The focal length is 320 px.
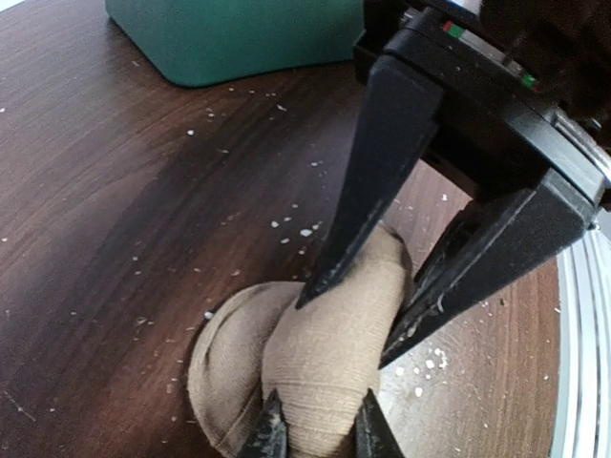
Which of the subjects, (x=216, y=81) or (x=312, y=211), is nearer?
(x=312, y=211)

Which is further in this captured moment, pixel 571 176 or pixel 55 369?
pixel 55 369

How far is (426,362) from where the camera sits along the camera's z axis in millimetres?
135

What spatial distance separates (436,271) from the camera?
9.5 centimetres

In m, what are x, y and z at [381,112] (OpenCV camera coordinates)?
(0.016, -0.031, 0.073)

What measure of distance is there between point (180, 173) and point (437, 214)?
0.501 ft

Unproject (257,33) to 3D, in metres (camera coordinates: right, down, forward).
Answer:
(-0.037, -0.133, 0.179)

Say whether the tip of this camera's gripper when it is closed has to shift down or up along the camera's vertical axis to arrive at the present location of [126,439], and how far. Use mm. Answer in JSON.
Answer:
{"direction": "down", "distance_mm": 18}

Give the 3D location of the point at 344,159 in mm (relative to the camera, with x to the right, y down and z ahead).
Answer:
(18, -48, 193)

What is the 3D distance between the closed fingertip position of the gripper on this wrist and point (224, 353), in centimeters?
3.8

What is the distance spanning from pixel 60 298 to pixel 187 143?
105 mm

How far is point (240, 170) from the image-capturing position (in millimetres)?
164

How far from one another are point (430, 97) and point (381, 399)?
0.370 feet

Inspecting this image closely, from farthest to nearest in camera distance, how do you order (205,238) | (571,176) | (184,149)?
(184,149) → (205,238) → (571,176)

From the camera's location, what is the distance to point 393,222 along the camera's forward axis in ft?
0.578

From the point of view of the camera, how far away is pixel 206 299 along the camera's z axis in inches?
4.84

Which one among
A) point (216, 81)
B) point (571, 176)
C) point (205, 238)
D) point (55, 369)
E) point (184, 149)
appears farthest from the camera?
point (216, 81)

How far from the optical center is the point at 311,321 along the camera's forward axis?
0.086 metres

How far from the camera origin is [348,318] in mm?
85

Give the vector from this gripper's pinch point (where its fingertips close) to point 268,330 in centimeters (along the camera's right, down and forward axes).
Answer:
(-1.8, -1.8, 2.3)

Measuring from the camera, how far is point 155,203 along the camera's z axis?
13.8 cm

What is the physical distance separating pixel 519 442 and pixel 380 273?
0.440 ft

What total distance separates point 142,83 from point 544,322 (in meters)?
0.318

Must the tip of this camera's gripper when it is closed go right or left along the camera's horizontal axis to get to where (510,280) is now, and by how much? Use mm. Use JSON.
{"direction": "right", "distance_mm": 50}

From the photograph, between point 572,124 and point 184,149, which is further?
point 184,149

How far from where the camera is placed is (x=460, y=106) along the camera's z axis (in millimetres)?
70

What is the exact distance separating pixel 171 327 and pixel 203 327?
1.3cm
